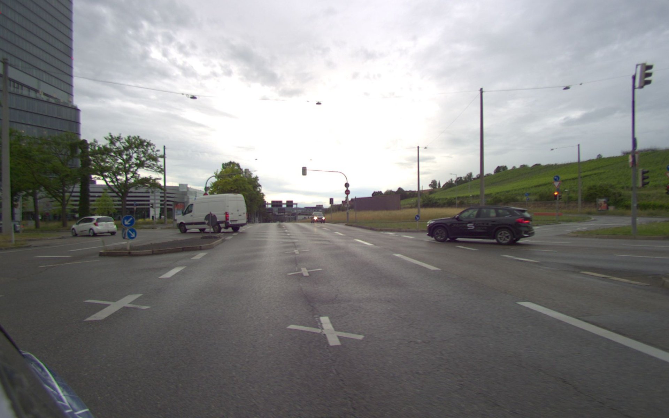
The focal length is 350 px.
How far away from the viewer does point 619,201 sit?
59.2 m

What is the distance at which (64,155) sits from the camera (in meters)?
49.3

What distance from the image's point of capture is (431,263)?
30.3 ft

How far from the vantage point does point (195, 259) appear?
10.8 meters

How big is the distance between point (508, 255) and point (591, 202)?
65.8 metres

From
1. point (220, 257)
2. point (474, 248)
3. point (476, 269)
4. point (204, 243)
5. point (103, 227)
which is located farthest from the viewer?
point (103, 227)

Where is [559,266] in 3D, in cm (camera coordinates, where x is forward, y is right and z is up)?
(874, 580, -144)

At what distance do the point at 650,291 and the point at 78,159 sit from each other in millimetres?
62783

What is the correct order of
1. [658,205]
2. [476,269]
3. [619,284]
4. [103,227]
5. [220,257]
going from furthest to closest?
[658,205]
[103,227]
[220,257]
[476,269]
[619,284]

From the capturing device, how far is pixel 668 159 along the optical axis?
28.9 metres

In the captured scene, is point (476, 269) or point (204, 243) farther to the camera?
point (204, 243)

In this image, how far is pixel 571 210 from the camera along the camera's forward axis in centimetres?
6029

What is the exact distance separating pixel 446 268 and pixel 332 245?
6044 millimetres

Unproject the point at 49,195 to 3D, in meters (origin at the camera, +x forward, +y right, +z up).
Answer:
(53.58, -43.10, 1.86)

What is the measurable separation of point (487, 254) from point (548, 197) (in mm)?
73309

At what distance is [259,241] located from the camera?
16.5m

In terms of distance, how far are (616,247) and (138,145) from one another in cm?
4892

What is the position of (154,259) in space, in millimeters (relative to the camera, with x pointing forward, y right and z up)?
(10920, -5490, -1588)

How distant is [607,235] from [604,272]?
11.0m

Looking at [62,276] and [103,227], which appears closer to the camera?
[62,276]

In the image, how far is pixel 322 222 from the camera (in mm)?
46586

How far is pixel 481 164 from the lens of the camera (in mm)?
30625
